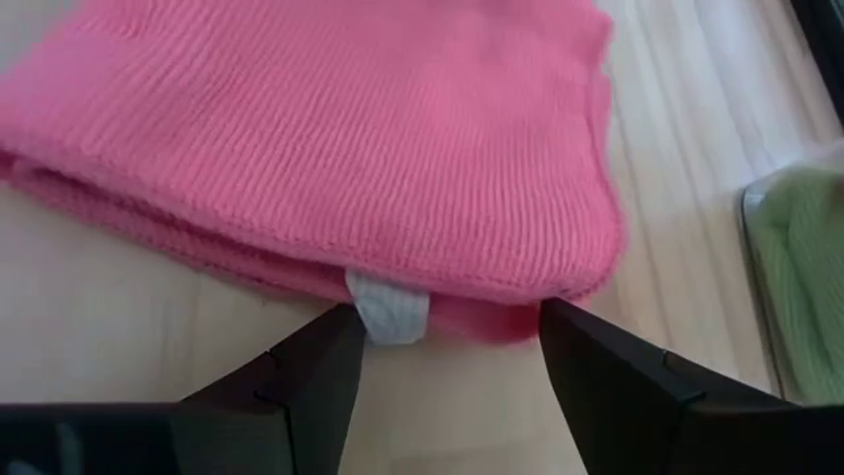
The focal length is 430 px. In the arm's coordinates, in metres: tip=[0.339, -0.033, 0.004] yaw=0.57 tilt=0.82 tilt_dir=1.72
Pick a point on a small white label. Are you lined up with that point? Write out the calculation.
Small white label: at (387, 312)
Going straight down, the gripper lands at: (459, 312)
Offset right in the picture ≈ -0.019 m
Offset up in the picture ≈ -0.001 m
Picture right, in the arm's axes = (cos(yaw), sin(yaw)) = (cos(0.57), sin(0.57)) = (0.842, 0.540)
Picture up, in the arm's axes = (-sin(yaw), cos(yaw)) = (-0.540, 0.842)
Move = offset right * picture right + offset up * picture up = -0.019 * (0.842, 0.540) + (-0.001) * (-0.540, 0.842) = (-0.015, -0.011) m
Goal = tip + move = (0.339, -0.033) + (-0.015, -0.011) = (0.324, -0.044) m
Length of the move = sqrt((-0.015)^2 + (-0.011)^2) = 0.019 m
Lined up (within 0.02 m)? 0.019 < 0.02, so yes
